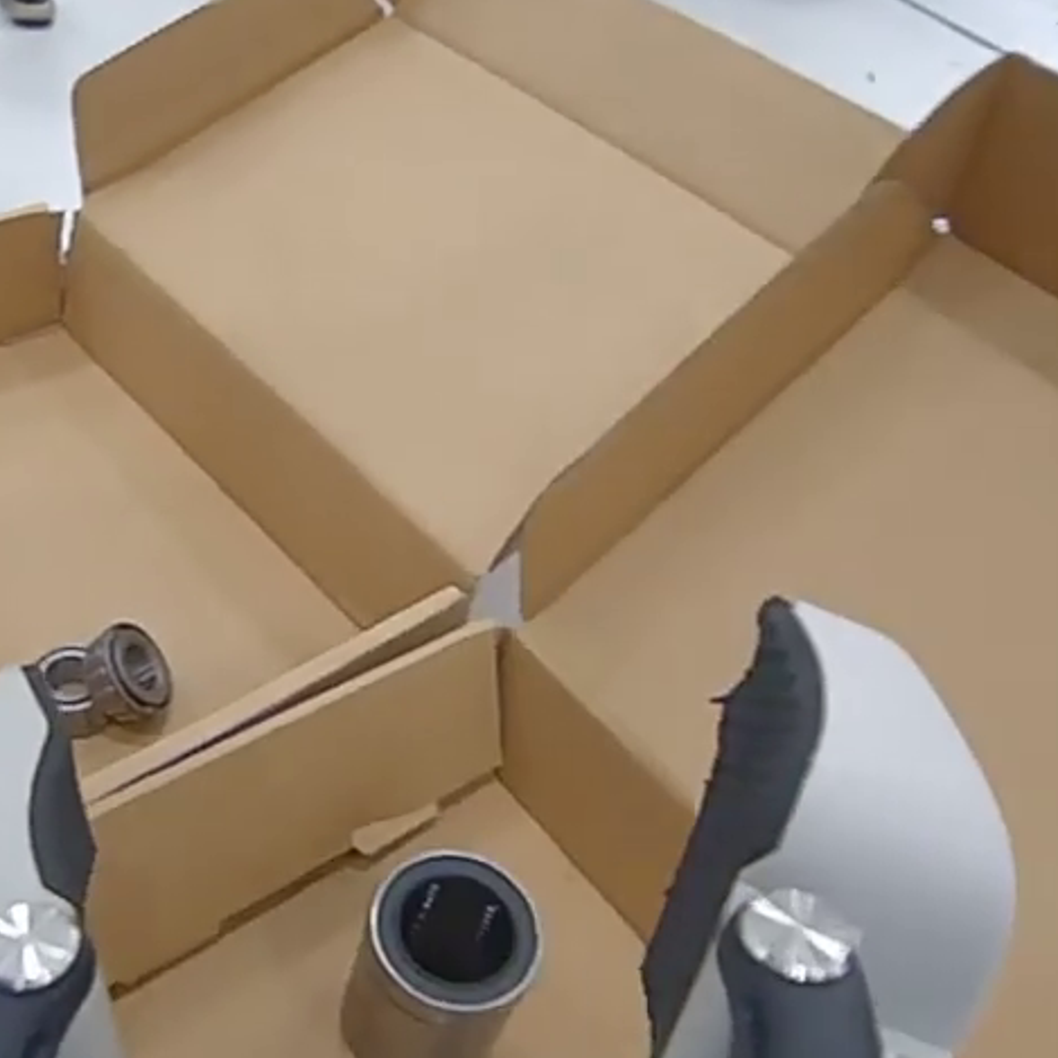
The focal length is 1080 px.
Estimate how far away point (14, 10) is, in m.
2.20
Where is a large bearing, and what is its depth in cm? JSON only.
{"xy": [452, 944], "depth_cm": 33.3}
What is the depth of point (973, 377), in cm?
34.6
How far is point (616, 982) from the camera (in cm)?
37.8
